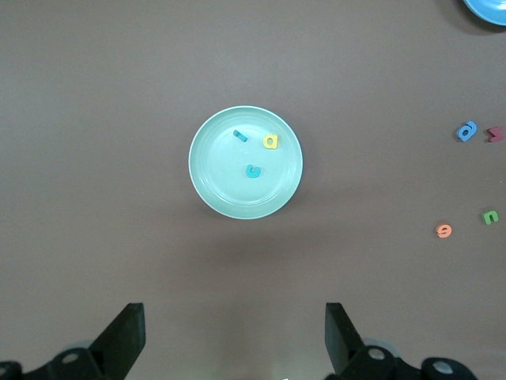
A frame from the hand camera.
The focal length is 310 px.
Measured along the approach axis, the fingertips are short of the green plate at (x=227, y=144) by 0.39 m.
To center on the green plate at (x=227, y=144), the arm must translate left.
The TCP, moving up or down in the tool frame to center on the green plate at (x=227, y=144), needs to go 0.11 m up.
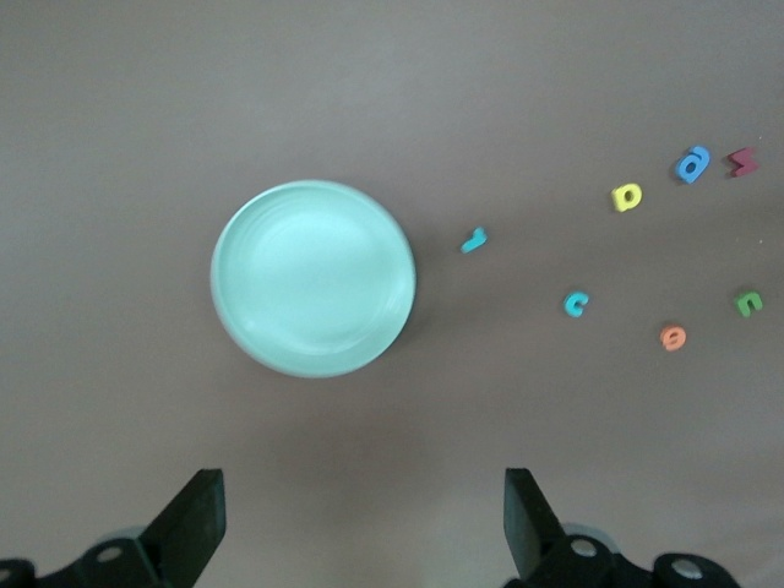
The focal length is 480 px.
Measured along the approach axis, the fingertips are short of the green plate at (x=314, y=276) by 0.33 m.
To center on the green plate, the arm must translate left.
The TCP, moving up or down in the tool frame to center on the green plate, needs to go 0.06 m up.
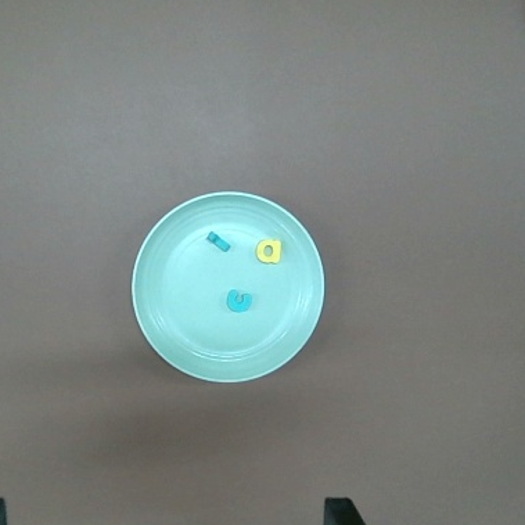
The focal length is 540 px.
Measured along the approach axis, the fingertips are short of the green plate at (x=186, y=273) by 0.41 m.
The TCP, moving up or down in the tool frame to center on the green plate, needs to go 0.06 m up.
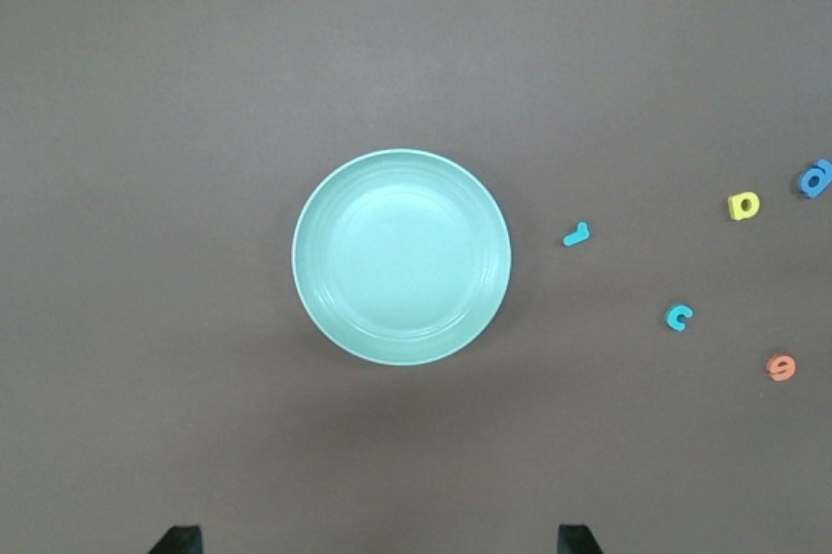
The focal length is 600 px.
Measured along the approach axis, the fingertips are short of the green plate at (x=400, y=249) by 0.40 m.
The TCP, moving up or down in the tool frame to center on the green plate, needs to go 0.08 m up.
